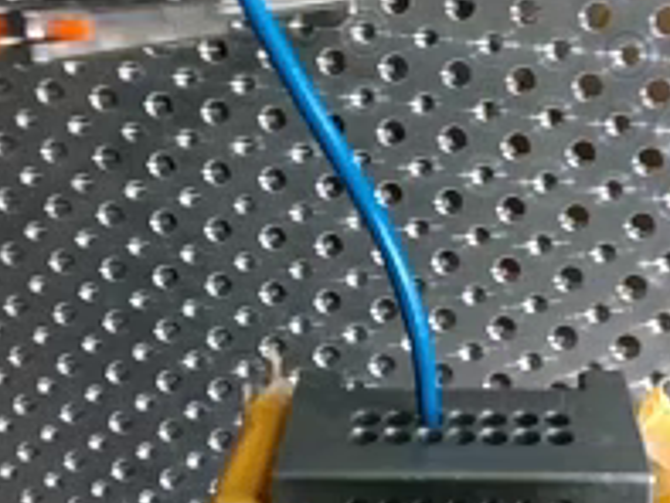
> i need the depth for the point at column 579, row 300
Reply in plain English.
31.6 cm, roughly.
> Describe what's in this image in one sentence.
A blue cable curves down over a perforated metal surface to a dark block with two rows of holes, with yellowish pieces on either side of the block and a blurry clear and orange part at the top left.
> Judging by depth only, is the point at column 134, row 433 nearer to the viewer than the point at column 287, row 175? Reply YES or NO.
NO
> Ranking the connector located at column 460, row 457 and the point at column 396, row 73 by distance from the camera, which comes out farther? Reply in plain English.
The point at column 396, row 73 lies farther out.
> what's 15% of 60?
It's 9.
